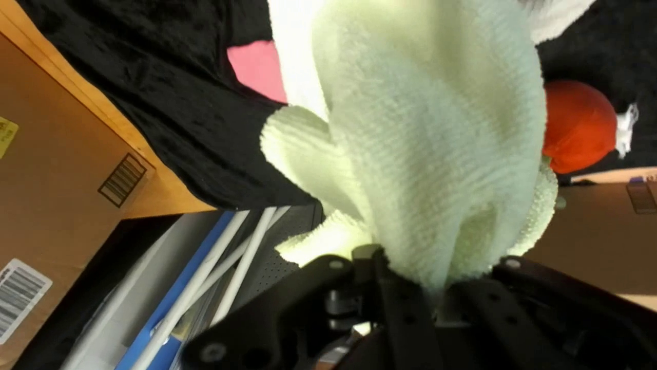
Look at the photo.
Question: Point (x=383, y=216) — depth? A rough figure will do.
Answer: 11 centimeters

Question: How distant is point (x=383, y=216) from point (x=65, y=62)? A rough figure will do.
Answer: 53 centimeters

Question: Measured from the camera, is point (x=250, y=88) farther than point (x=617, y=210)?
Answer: no

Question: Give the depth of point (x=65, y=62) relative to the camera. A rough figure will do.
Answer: 47 centimeters

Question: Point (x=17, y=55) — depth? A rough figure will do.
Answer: 47 centimeters

